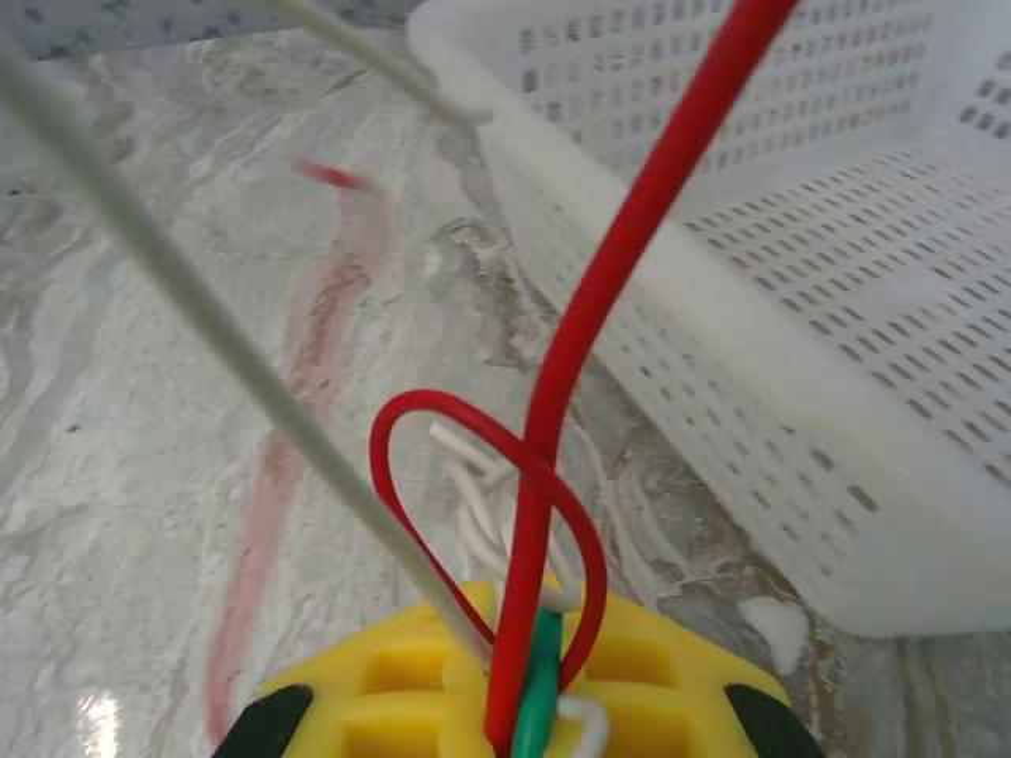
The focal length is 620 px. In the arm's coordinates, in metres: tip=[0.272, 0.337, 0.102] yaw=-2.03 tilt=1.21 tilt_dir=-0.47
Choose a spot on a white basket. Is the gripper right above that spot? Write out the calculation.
White basket: pixel (861, 480)
Going straight down, the gripper lands at: (514, 613)
Offset right in the picture ~ 0.051 m
Offset up in the picture ~ 0.013 m
Picture right, in the arm's axes = (cos(yaw), sin(yaw)) = (cos(-2.03), sin(-2.03)) = (-0.443, -0.896)
Picture up, in the arm's axes = (-sin(yaw), cos(yaw)) = (0.896, -0.443)
Move = offset right * picture right + offset up * picture up = 0.051 * (-0.443, -0.896) + 0.013 * (0.896, -0.443) = (-0.011, -0.051) m
Target = tip + move = (0.272, 0.337) + (-0.011, -0.051) = (0.261, 0.286) m
Length of the move = sqrt((-0.011)**2 + (-0.051)**2) = 0.052 m
Lined up (within 0.02 m)? 0.052 >= 0.02, so no
